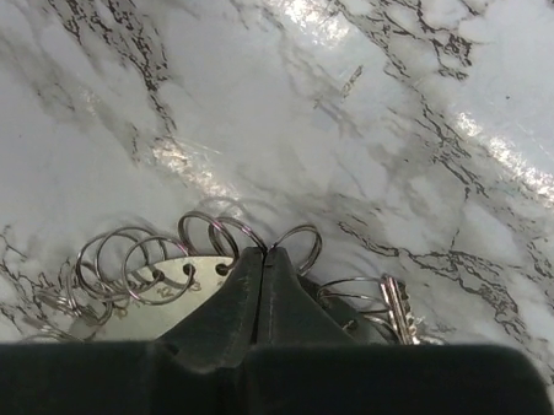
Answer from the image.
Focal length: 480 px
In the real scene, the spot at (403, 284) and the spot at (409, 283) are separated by 2mm, point to point.
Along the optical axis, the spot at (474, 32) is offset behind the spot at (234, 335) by 50mm.
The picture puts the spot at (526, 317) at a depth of 151mm.
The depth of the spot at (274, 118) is 147mm.
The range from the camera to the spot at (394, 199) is 148mm.
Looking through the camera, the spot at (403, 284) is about 155mm away.
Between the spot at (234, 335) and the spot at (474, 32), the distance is 107mm.
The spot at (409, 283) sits 154mm from the camera.
